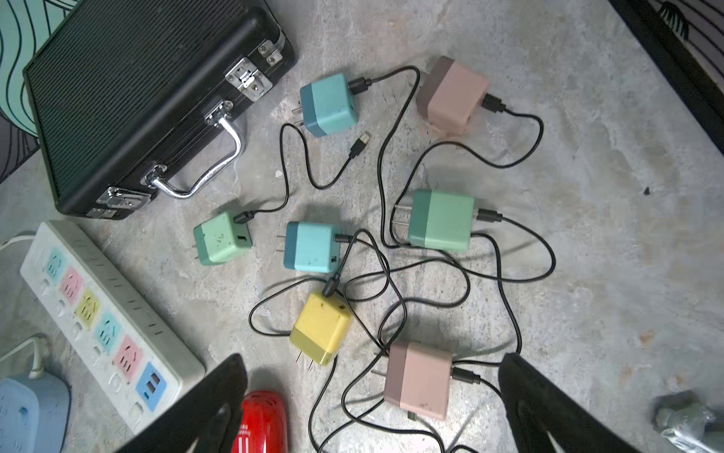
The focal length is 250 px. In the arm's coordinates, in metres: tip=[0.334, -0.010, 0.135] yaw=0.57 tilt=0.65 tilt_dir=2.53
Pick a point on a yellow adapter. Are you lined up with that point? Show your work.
Yellow adapter: at (322, 323)
Spot straight below the gripper: (411, 306)
Gap right in the picture ≈ -0.072 m
Gap up in the picture ≈ -0.013 m
Picture right, in the arm's axes = (cos(yaw), sin(yaw)) = (cos(0.57), sin(0.57)) = (0.842, 0.540)
Picture up, in the arm's axes = (-sin(yaw), cos(yaw)) = (-0.540, 0.842)
Move = gap right * picture right + gap up * picture up = -0.072 * (0.842, 0.540) + (-0.013) * (-0.540, 0.842) = (-0.054, -0.050) m
Target = tip + move = (0.334, -0.010) + (-0.054, -0.050) = (0.280, -0.060) m
Distance to move = sqrt((-0.054)^2 + (-0.050)^2) = 0.074 m
Lined up (within 0.02 m)? 0.074 >= 0.02, so no
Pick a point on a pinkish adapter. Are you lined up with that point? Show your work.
Pinkish adapter: at (418, 365)
Spot straight below the gripper: (411, 306)
Gap right in the picture ≈ 0.008 m
Gap up in the picture ≈ -0.036 m
Picture right, in the arm's axes = (cos(yaw), sin(yaw)) = (cos(0.57), sin(0.57)) = (0.842, 0.540)
Picture up, in the arm's axes = (-sin(yaw), cos(yaw)) = (-0.540, 0.842)
Move = gap right * picture right + gap up * picture up = 0.008 * (0.842, 0.540) + (-0.036) * (-0.540, 0.842) = (0.026, -0.026) m
Target = tip + move = (0.334, -0.010) + (0.026, -0.026) = (0.360, -0.036) m
Distance to move = sqrt(0.026^2 + (-0.026)^2) = 0.037 m
Lined up (within 0.02 m)? 0.037 >= 0.02, so no
